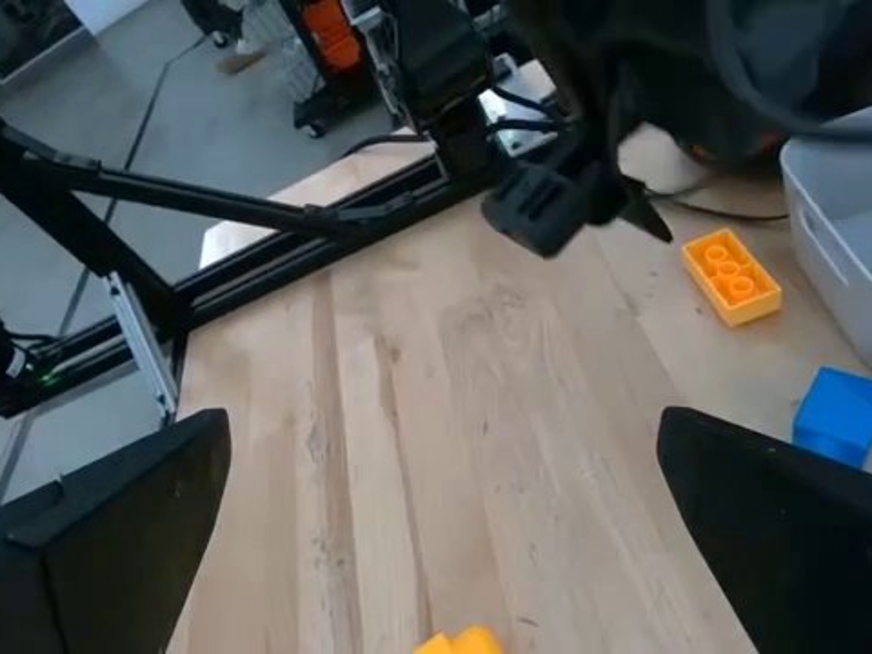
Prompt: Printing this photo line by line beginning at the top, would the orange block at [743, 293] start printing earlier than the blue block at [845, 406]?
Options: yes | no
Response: yes

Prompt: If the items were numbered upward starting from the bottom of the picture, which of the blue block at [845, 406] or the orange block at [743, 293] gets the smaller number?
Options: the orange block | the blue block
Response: the blue block

